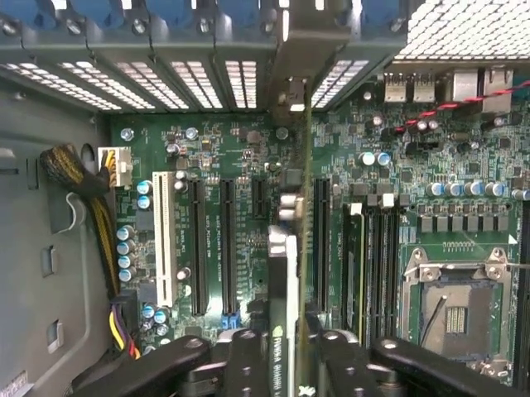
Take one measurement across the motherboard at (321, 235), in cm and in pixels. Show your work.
Physical span ~ 27.1 cm
Opposite edges: (118, 229), (520, 242)
Span in pixels = sqrt((520 - 118)**2 + (242 - 229)**2) = 402 px
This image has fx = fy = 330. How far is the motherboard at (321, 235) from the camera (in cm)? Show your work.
Depth = focal length * physical span / span in pixels = 330 * 27.1 / 402 = 22.2 cm
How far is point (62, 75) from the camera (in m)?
0.130
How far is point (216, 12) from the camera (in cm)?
9.8
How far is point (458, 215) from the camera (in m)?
0.219
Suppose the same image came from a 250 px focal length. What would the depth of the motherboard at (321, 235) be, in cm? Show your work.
Depth = focal length * physical span / span in pixels = 250 * 27.1 / 402 = 16.9 cm
